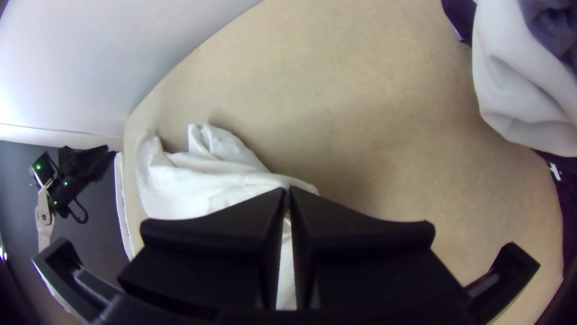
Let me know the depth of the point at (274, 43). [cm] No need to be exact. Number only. 21
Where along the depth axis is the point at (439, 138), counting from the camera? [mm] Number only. 121
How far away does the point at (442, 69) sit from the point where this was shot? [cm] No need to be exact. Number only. 12
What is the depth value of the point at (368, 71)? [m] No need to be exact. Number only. 0.15
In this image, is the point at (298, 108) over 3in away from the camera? yes
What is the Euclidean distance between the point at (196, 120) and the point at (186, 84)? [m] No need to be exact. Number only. 0.08
